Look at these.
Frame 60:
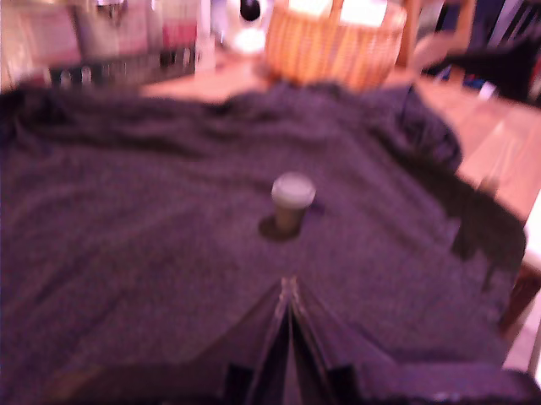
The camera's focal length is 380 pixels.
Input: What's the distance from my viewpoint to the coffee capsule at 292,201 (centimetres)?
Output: Approximately 30.5 cm
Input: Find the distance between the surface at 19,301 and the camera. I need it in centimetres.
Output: Approximately 24.5 cm
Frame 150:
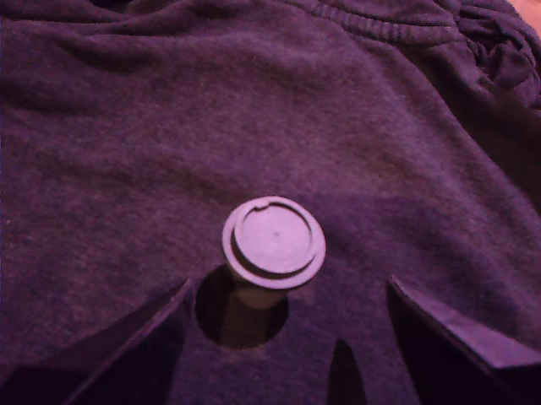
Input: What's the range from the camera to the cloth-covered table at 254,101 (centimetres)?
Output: Approximately 20.1 cm
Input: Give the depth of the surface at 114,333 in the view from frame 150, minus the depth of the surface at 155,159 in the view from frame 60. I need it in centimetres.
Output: -30.6 cm
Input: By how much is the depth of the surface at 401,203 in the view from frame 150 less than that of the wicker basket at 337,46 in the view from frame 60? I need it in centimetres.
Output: 36.8 cm
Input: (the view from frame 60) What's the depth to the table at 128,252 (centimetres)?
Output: Approximately 28.9 cm
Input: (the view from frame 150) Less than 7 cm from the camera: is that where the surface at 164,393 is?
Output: No
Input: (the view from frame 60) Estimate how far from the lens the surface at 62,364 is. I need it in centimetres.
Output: Approximately 21.6 cm
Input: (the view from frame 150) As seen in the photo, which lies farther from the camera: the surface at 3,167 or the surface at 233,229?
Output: The surface at 3,167
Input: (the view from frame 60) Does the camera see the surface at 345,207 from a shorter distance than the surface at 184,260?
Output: No
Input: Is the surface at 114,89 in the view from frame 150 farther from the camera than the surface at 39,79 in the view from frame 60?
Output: No
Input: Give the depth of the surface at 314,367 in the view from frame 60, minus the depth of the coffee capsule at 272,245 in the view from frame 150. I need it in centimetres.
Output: -4.2 cm
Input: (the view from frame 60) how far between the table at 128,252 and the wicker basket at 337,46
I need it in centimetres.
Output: Approximately 42.5 cm
